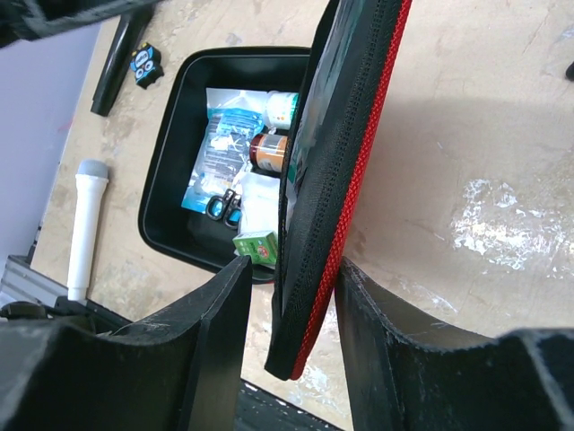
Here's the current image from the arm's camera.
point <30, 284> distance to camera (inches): 26
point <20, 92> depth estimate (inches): 26
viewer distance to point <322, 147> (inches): 5
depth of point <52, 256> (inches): 25
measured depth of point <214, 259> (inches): 16
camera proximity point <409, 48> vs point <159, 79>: point <409, 48>
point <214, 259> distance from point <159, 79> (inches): 14
